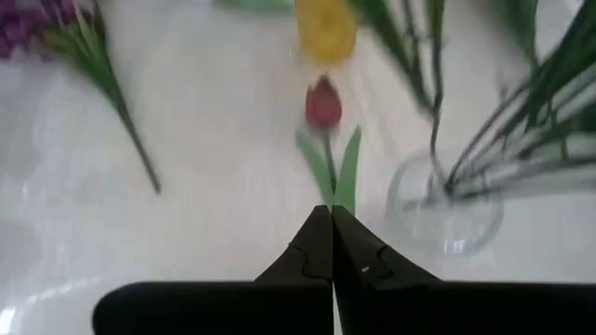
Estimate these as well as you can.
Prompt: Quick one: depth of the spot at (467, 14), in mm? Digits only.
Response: 345

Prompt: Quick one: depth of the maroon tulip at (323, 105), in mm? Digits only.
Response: 282

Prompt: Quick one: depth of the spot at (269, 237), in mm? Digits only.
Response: 270

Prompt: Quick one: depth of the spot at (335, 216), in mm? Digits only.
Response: 95

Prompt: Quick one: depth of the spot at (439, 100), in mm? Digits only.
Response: 307

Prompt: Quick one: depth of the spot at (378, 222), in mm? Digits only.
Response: 267

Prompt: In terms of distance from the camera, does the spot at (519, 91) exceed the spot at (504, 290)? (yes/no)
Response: Yes

